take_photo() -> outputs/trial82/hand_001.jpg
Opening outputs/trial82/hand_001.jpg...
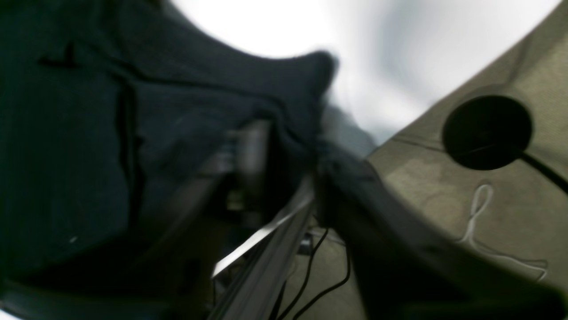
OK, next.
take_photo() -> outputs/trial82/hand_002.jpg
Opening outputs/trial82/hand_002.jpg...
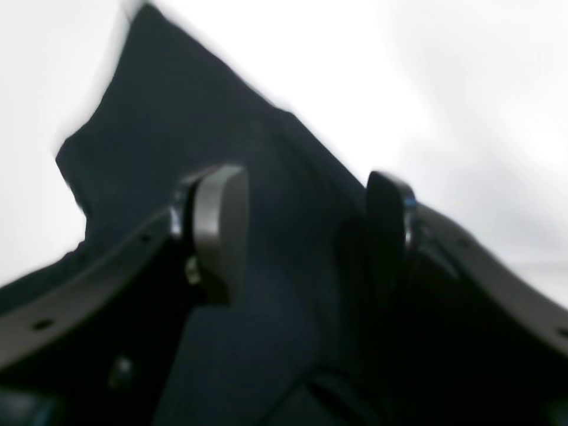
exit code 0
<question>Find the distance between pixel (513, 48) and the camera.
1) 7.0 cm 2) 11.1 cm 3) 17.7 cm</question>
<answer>3) 17.7 cm</answer>
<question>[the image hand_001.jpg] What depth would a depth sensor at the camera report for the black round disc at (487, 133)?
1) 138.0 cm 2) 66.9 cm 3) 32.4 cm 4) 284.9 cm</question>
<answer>2) 66.9 cm</answer>
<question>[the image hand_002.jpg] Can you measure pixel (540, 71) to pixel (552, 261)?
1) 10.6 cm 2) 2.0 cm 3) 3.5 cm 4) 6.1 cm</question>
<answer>1) 10.6 cm</answer>
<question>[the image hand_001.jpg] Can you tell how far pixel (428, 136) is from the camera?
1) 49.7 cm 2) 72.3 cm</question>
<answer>2) 72.3 cm</answer>
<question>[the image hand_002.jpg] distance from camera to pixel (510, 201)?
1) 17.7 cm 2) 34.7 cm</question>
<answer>1) 17.7 cm</answer>
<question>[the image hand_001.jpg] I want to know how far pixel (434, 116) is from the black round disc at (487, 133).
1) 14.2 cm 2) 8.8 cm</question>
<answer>1) 14.2 cm</answer>
